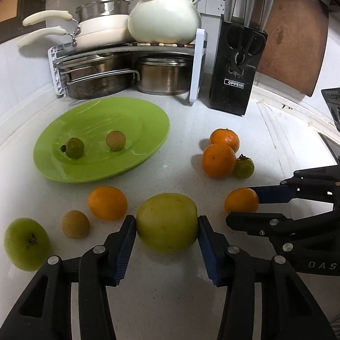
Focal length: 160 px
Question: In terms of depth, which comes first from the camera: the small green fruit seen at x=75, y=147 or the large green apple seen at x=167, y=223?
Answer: large green apple

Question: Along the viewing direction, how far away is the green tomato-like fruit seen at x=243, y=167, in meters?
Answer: 0.179

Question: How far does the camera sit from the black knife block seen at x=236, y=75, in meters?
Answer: 0.269

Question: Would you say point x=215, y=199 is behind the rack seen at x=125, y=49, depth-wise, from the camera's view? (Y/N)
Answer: N

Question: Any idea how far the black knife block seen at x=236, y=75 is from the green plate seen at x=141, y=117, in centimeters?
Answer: 21.0

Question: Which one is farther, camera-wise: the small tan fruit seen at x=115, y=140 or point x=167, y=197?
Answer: small tan fruit seen at x=115, y=140

